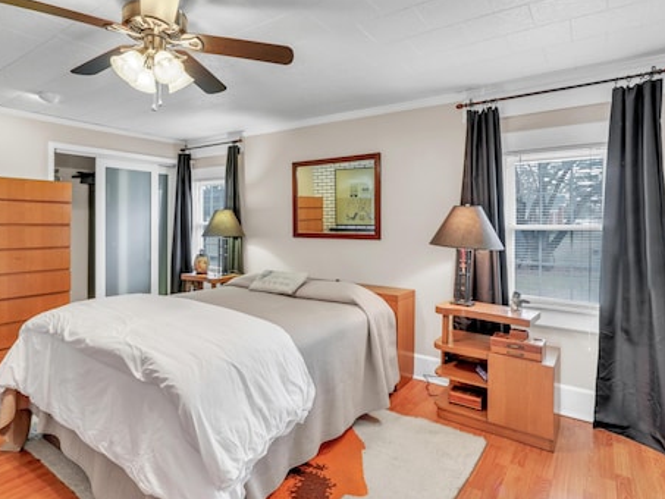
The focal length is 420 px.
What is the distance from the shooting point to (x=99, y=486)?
188 centimetres

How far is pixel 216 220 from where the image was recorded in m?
4.43

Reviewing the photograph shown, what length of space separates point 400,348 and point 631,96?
7.73 feet

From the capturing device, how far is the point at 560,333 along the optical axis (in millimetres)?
3210

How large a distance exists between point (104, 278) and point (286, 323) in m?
3.24

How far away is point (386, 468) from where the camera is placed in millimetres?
2372

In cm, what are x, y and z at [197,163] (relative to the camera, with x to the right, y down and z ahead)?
(-177, -112, 520)

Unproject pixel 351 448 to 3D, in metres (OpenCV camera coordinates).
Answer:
(0.10, 1.18, 2.56)

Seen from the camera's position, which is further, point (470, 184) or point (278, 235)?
point (278, 235)

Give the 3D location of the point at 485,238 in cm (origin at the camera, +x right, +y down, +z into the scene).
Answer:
(100, -8, 286)

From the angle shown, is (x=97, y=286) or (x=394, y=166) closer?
(x=394, y=166)

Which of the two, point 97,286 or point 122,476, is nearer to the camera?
point 122,476

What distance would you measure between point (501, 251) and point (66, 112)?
4.09 metres

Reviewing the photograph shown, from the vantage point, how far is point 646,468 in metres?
2.55

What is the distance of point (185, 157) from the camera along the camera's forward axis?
5.13m

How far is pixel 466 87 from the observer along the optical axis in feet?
10.8

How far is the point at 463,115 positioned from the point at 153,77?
2514 millimetres

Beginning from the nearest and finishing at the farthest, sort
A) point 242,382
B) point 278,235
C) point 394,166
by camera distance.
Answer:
point 242,382, point 394,166, point 278,235

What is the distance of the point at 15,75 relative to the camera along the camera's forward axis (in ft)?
8.99

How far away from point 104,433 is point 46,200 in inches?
104

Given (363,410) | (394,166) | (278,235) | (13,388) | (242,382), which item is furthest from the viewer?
(278,235)

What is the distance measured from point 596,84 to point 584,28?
0.71 m

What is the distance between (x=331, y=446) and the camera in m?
2.56
